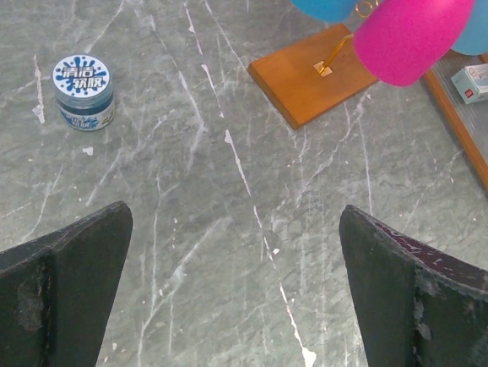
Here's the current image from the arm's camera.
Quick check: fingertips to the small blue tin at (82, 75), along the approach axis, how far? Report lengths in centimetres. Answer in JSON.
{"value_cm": 24.9}

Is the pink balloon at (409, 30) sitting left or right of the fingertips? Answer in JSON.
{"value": "right"}

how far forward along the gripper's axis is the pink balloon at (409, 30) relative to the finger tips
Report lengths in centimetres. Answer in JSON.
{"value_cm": 22.3}

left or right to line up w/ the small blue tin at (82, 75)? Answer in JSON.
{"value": "left"}

